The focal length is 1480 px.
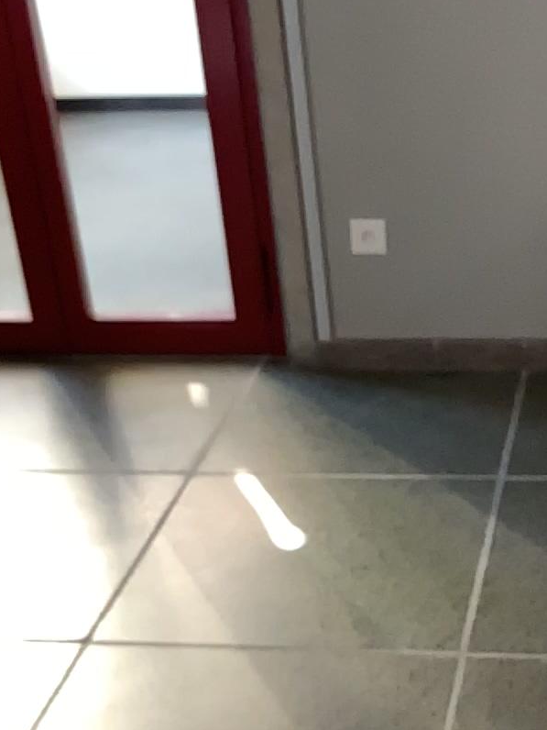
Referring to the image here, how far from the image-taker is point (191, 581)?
9.35 feet

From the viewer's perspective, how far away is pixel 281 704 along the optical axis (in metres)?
2.45

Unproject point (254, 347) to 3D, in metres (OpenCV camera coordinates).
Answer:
(-0.05, -0.04, 3.86)

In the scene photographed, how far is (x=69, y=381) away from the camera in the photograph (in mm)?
3899

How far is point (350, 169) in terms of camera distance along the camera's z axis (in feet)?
11.9

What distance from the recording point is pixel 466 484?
3094mm

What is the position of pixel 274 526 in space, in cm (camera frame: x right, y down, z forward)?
(0, 33, 302)

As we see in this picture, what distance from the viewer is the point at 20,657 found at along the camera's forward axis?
8.79ft

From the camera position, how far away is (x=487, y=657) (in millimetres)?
2500

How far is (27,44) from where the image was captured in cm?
377

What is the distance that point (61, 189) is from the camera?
4021mm
